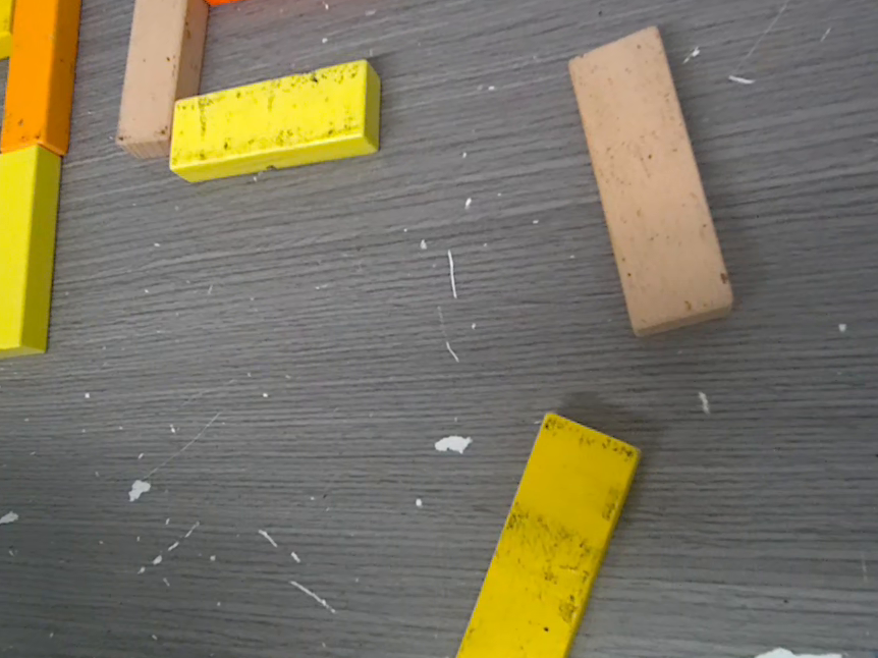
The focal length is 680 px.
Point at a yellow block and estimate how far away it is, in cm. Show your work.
Location: (578, 474)
Edge pixels: (490, 566), (586, 601)
Apparent size = √((586 − 490)² + (601 − 566)²) = 102 px
Actual size ≈ 3.0 cm
Distance = focal length × actual size / apparent size = 680 × 3.0 / 102 = 20.0 cm
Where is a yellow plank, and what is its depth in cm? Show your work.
Location: (20, 219)
Edge pixels: (9, 355), (28, 147)
Apparent size = √((28 − 9)² + (355 − 147)²) = 209 px
Actual size ≈ 9.3 cm
Distance = focal length × actual size / apparent size = 680 × 9.3 / 209 = 30.3 cm
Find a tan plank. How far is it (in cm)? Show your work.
Location: (672, 270)
Edge pixels: (613, 42), (686, 324)
Apparent size = √((686 − 613)² + (324 − 42)²) = 291 px
Actual size ≈ 9.0 cm
Distance = focal length × actual size / apparent size = 680 × 9.0 / 291 = 21.0 cm
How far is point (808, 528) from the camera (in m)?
0.195
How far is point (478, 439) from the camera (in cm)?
23.6
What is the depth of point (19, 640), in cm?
30.2
